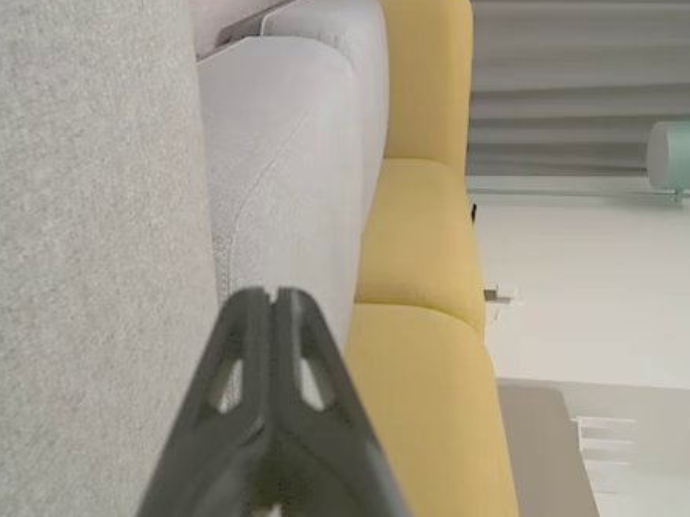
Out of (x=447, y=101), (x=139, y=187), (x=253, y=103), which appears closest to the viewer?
(x=139, y=187)

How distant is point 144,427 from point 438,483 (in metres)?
1.015

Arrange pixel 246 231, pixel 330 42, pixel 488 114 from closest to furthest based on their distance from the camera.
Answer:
pixel 246 231 < pixel 330 42 < pixel 488 114

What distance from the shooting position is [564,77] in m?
3.656

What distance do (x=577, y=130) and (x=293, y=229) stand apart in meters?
3.219

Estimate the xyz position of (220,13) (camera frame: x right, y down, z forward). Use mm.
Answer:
(-297, -583, 1781)

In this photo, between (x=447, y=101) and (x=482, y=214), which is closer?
(x=447, y=101)

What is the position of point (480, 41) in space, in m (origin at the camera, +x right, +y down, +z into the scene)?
(0.618, -1.011, 3.606)

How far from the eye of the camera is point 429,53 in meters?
2.821

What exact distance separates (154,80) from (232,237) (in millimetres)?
356

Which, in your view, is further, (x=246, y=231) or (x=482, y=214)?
(x=482, y=214)

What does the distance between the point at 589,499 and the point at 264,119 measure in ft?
3.922

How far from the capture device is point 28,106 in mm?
190

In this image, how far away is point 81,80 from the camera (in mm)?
223

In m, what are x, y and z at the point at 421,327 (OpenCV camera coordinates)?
(0.164, 0.153, 1.722)

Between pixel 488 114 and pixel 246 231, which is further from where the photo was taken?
pixel 488 114

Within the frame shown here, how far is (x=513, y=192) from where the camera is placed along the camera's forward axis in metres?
3.643

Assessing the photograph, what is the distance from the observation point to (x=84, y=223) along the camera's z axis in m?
0.226

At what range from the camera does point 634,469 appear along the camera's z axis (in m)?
2.162

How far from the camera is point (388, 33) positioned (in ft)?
9.224

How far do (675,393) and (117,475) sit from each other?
2057 mm

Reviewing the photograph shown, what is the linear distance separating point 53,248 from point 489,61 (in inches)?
143.46

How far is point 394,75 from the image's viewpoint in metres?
2.838
